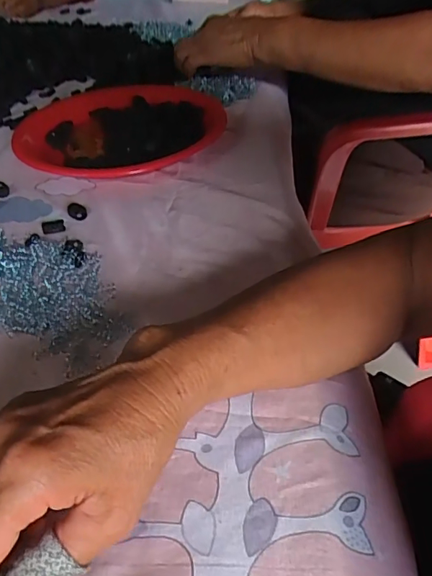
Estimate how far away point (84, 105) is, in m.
0.59
